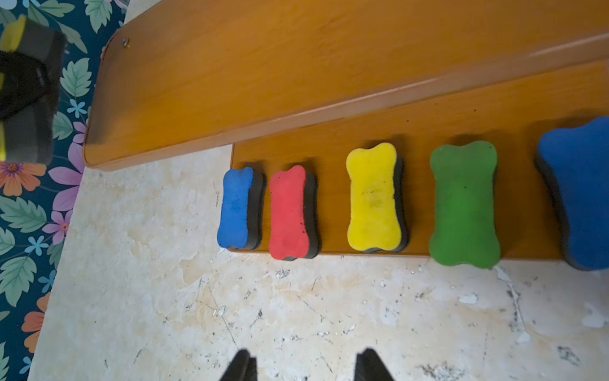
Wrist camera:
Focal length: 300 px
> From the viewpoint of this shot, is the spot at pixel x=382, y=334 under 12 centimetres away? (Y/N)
N
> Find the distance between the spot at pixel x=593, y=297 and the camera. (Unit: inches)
About 6.6 inches
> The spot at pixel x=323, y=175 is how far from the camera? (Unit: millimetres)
About 259 millimetres
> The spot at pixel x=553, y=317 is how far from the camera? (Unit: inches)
About 6.8 inches
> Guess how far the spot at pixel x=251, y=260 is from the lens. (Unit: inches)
About 11.3 inches
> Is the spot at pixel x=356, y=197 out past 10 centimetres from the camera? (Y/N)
Y
